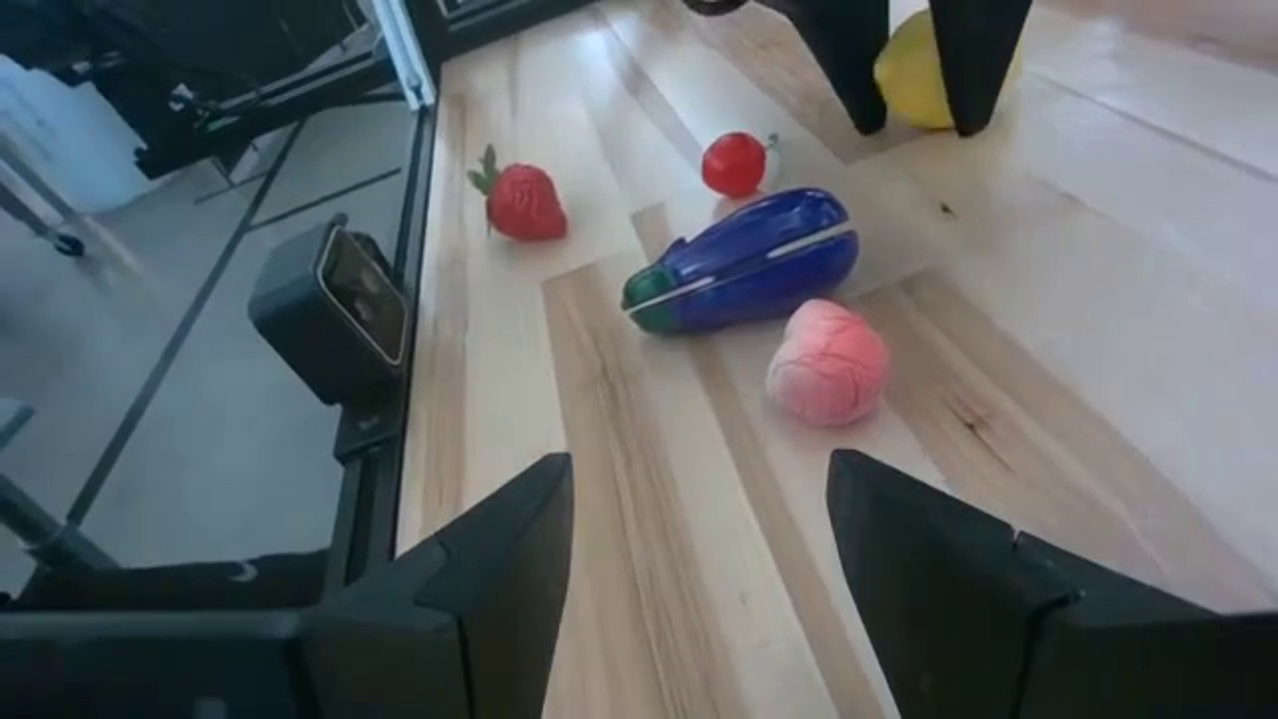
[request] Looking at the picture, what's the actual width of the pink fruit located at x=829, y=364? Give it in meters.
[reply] 0.027 m
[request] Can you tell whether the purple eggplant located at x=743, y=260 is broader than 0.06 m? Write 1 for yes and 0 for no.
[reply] 0
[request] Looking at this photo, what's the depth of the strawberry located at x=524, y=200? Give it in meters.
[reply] 0.273 m
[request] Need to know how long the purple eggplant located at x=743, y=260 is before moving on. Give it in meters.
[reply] 0.071 m
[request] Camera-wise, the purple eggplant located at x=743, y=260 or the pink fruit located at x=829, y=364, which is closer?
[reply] the pink fruit
